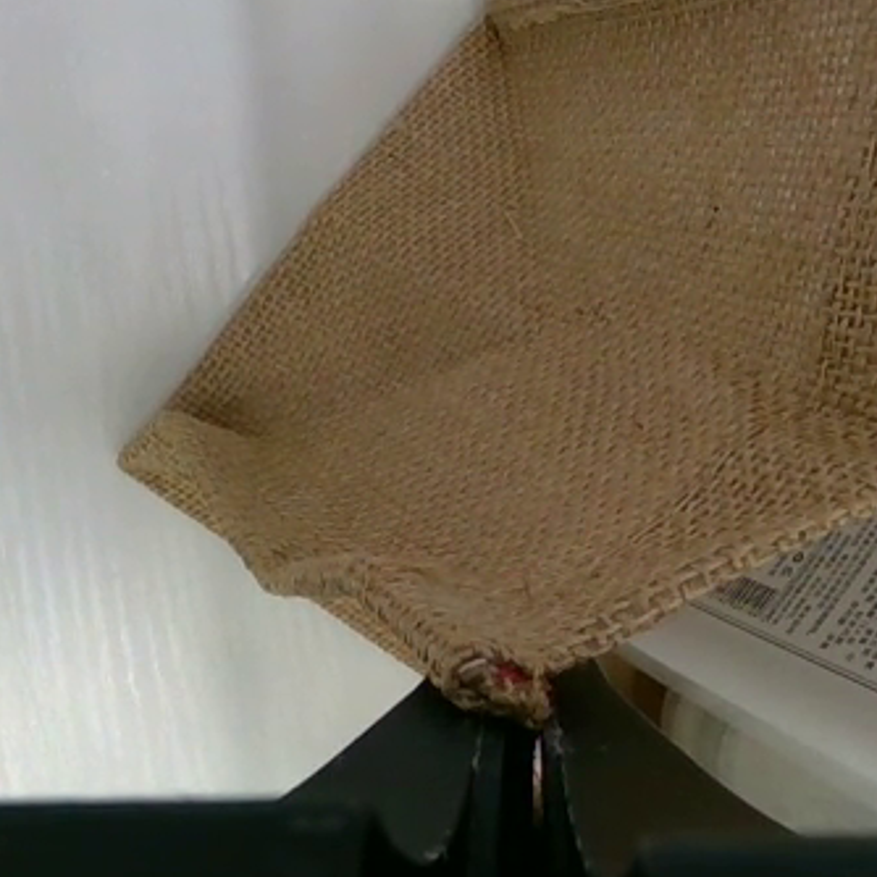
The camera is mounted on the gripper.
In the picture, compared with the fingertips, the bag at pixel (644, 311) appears higher.
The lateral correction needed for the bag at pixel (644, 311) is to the right.
